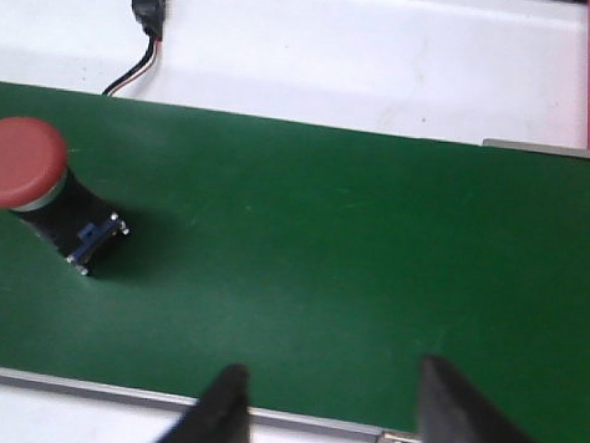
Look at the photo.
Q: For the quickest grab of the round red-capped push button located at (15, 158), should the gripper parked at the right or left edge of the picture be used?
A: left
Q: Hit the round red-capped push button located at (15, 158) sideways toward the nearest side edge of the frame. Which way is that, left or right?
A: left
